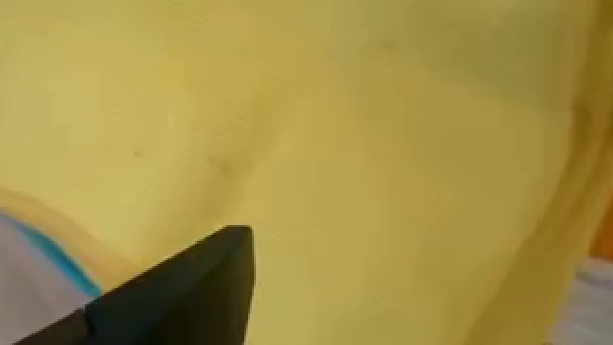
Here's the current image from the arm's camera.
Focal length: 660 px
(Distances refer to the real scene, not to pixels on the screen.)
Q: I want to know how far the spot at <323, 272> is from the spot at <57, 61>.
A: 10.5 centimeters
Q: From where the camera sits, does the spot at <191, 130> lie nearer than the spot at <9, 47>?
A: Yes
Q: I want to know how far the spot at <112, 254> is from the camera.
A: 19.1 centimeters
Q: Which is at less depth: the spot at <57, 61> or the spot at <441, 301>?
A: The spot at <441, 301>
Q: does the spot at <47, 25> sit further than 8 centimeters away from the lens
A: Yes
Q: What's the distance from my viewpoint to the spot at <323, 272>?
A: 16.1 centimeters
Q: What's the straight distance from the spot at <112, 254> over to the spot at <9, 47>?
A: 7.3 centimeters
